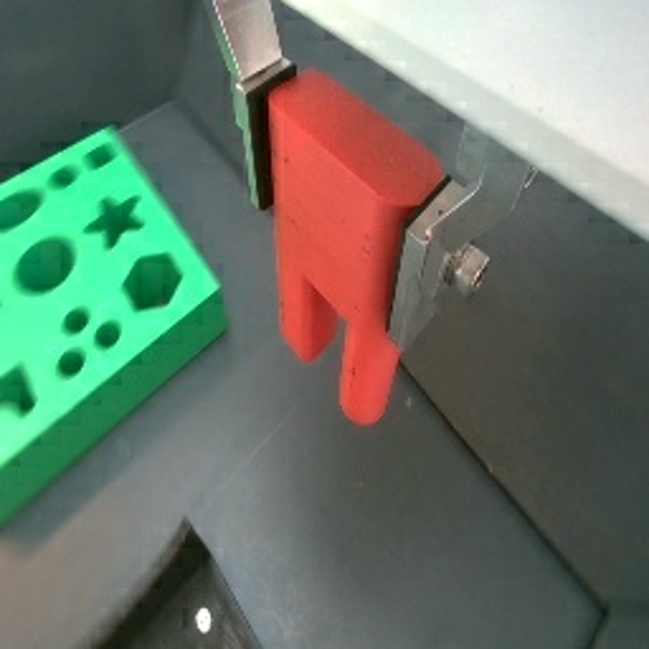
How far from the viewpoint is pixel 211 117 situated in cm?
51.3

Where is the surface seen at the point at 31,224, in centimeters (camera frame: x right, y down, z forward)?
(-27.7, -7.3, 38.0)

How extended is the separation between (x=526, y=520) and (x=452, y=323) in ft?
0.446

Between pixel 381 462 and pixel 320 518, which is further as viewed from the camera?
pixel 381 462

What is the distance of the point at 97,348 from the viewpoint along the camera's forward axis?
12.78 inches

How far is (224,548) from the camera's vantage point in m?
0.309

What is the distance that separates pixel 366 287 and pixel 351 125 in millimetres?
38

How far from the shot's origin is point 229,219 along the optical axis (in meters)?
0.460

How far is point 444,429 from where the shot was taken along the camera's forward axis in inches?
14.04

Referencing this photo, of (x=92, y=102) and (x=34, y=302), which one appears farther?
(x=92, y=102)

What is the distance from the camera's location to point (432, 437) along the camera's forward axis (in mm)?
353

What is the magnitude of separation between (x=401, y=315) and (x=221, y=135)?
0.445 metres

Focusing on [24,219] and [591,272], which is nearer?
[591,272]

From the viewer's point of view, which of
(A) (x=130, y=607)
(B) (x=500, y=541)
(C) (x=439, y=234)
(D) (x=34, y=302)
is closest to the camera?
(C) (x=439, y=234)

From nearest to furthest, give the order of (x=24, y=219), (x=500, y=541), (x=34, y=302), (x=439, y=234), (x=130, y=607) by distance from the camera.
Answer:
(x=439, y=234) → (x=130, y=607) → (x=500, y=541) → (x=34, y=302) → (x=24, y=219)

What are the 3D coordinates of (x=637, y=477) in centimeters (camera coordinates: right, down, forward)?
(22.8, 8.2, 27.8)

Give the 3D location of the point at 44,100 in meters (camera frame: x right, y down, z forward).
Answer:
(-0.321, -0.198, 0.461)

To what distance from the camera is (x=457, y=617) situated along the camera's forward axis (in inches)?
11.54

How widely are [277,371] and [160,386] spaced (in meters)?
0.108

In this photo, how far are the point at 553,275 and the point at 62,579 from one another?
1.358ft

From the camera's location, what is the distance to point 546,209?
30.6 centimetres

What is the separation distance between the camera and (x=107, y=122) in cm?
51.1

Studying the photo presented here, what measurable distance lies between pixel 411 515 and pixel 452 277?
25.3 cm
